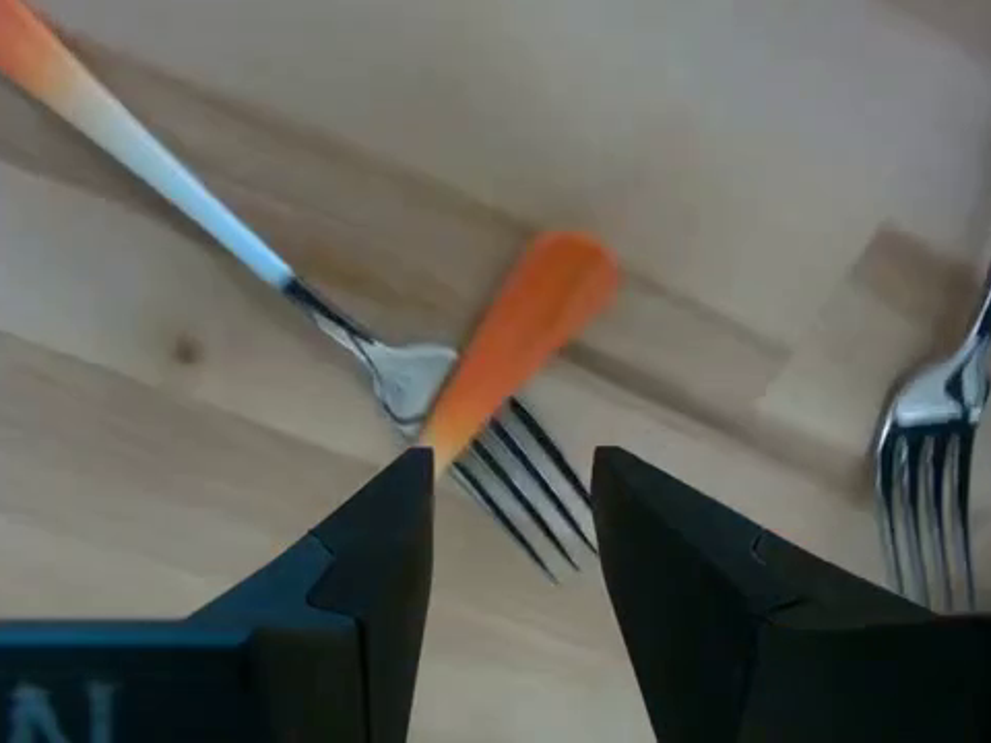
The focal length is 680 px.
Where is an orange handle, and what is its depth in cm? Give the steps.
Location: (510, 341)
Edge pixels: (425, 420), (599, 241)
Apparent size = sqrt((599 - 425)^2 + (420 - 241)^2) = 250 px
True size ≈ 4.9 cm
Depth = focal length * true size / apparent size = 680 * 4.9 / 250 = 13.3 cm
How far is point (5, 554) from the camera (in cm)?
15.4
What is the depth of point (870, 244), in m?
0.127
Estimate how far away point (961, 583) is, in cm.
16.3
